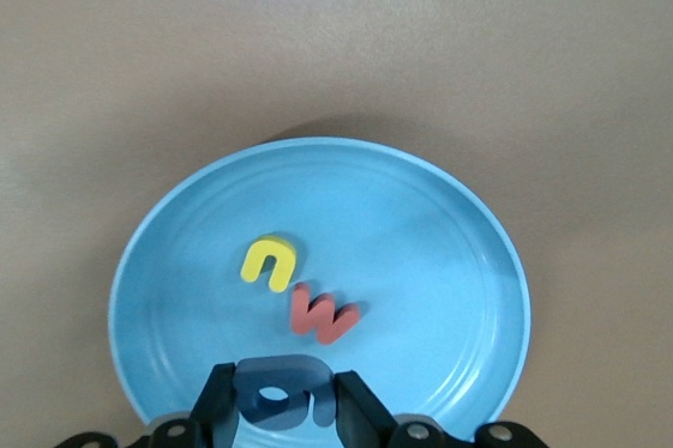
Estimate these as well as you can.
To pick up the dark blue letter at pixel <283, 388>, how wide is it across? [m] Answer in JSON.
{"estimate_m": 0.030}

What's the distance from my viewpoint to the dark blue letter at pixel <283, 388>? [m] Answer in JSON.
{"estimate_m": 0.143}

How far is the blue plate at pixel <414, 252> located from the dark blue letter at pixel <283, 388>? [m] Answer in JSON.
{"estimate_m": 0.109}

